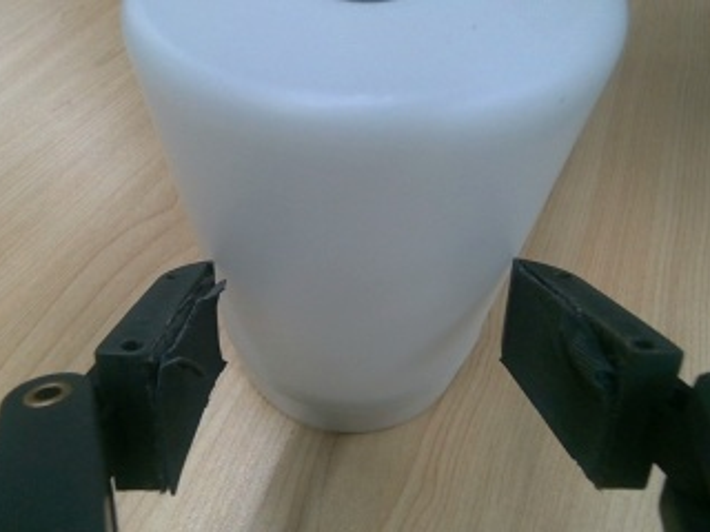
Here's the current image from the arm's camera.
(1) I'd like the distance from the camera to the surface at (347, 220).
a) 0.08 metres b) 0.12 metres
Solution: a
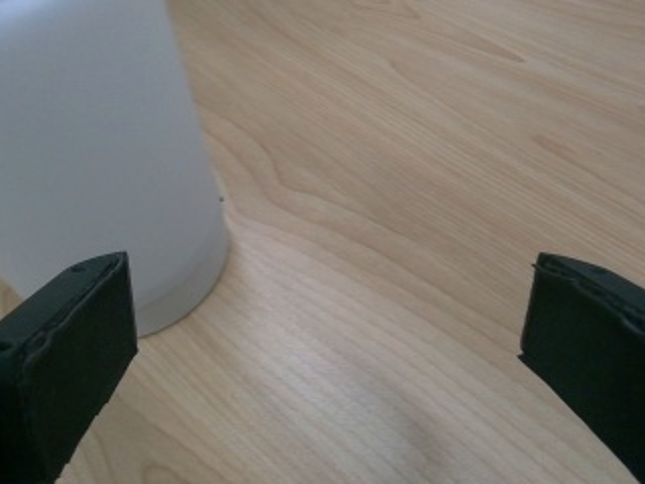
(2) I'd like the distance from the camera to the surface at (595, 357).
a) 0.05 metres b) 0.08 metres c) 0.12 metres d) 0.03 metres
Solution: b
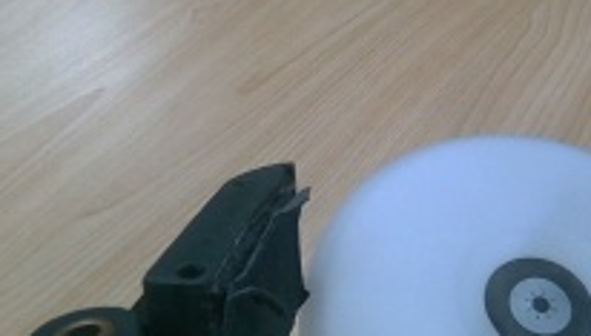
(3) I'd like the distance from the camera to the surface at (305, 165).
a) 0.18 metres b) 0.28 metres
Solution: b
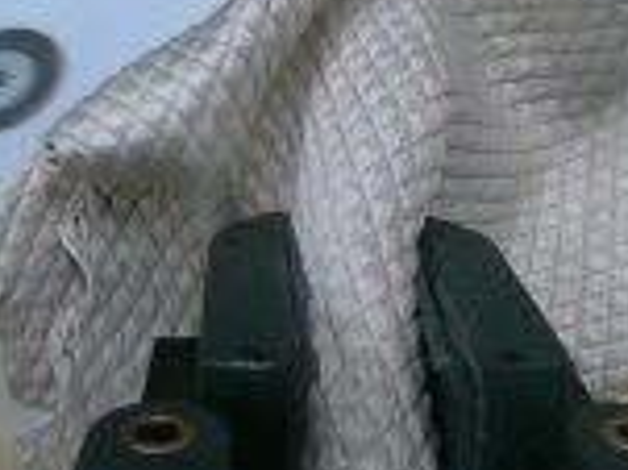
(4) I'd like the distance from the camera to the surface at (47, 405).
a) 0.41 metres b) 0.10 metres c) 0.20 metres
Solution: b
